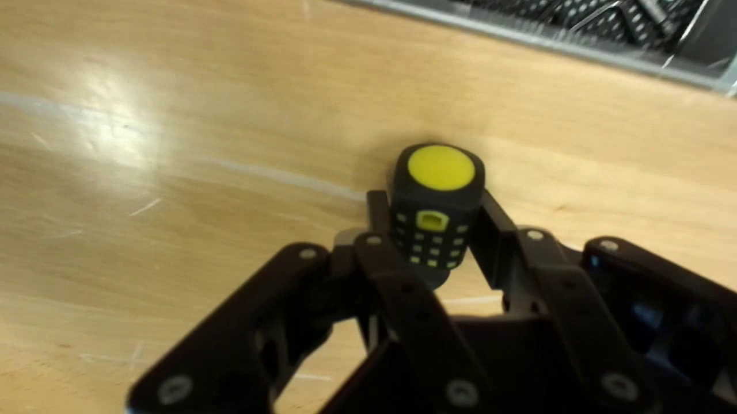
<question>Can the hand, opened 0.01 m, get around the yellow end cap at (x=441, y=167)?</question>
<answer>no</answer>
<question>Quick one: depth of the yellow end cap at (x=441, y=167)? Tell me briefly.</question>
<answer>The yellow end cap at (x=441, y=167) is at a depth of 147 mm.</answer>
